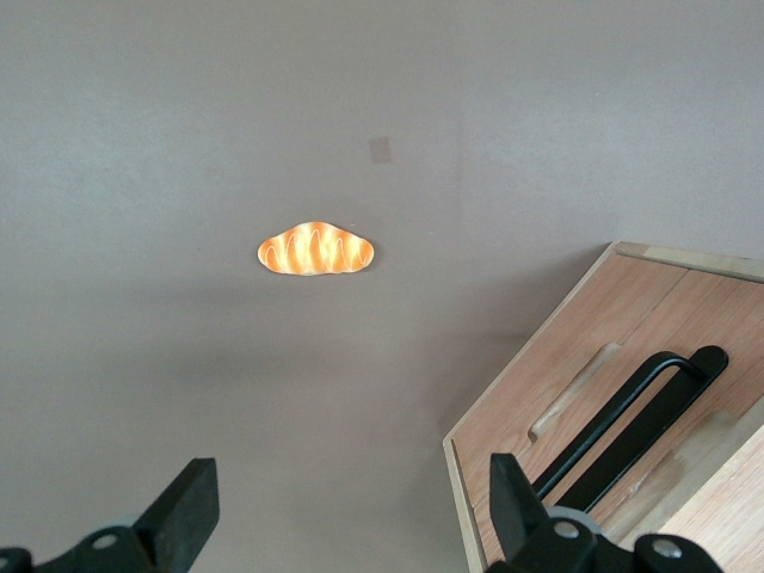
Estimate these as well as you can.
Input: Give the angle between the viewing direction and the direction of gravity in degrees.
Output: Around 9°.
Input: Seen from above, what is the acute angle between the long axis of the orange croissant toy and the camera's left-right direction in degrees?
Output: Around 0°.
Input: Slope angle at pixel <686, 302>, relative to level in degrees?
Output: Around 89°.
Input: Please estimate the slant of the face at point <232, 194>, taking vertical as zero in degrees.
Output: Around 90°.
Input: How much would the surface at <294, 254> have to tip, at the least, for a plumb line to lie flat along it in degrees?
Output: Around 90°.
